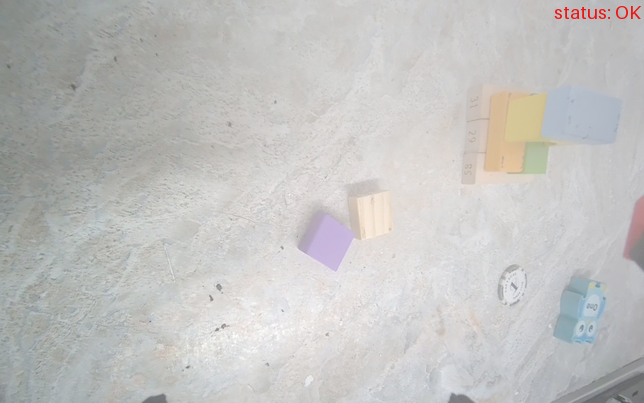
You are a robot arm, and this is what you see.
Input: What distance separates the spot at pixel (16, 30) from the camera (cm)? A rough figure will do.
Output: Somewhere near 15 cm.
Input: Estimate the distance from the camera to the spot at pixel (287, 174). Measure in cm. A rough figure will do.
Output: Depth: 21 cm.
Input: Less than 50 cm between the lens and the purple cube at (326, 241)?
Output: Yep.
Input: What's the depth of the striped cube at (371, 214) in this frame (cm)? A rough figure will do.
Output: The striped cube at (371, 214) sits about 23 cm away.
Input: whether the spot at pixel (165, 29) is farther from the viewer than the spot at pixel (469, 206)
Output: Nope.
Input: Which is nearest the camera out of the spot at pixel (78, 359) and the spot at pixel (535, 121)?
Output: I'd say the spot at pixel (78, 359).
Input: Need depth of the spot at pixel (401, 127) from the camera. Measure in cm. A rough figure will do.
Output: Maybe 25 cm.
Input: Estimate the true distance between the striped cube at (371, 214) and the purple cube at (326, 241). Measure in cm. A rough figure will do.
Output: About 4 cm apart.
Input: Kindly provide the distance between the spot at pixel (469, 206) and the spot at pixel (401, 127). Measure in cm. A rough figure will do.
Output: My estimate is 10 cm.
